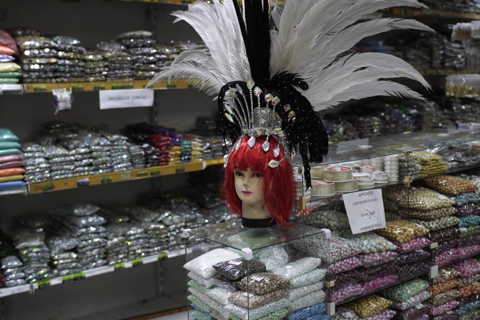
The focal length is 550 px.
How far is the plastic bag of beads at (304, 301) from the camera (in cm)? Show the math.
Endpoints: (288, 308), (325, 295)
True size ≈ 16.7 cm
Size in pixels = √((325 - 288)² + (308 - 295)²) = 39 px
Depth = focal length · true size / size in pixels = 550 · 16.7 / 39 = 235.5 cm
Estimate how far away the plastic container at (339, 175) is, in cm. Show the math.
Endpoints: (323, 174), (352, 174)
True size ≈ 14.5 cm
Size in pixels = 352 - 323 = 29 px
Depth = focal length · true size / size in pixels = 550 · 14.5 / 29 = 275.0 cm
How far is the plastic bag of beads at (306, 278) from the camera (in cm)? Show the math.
Endpoints: (289, 285), (326, 271)
True size ≈ 16.4 cm
Size in pixels = √((326 - 289)² + (285 - 271)²) = 40 px
Depth = focal length · true size / size in pixels = 550 · 16.4 / 40 = 225.5 cm
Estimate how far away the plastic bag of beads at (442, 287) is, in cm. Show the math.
Endpoints: (429, 290), (458, 280)
True size ≈ 17.6 cm
Size in pixels = √((458 - 429)² + (290 - 280)²) = 31 px
Depth = focal length · true size / size in pixels = 550 · 17.6 / 31 = 312.3 cm
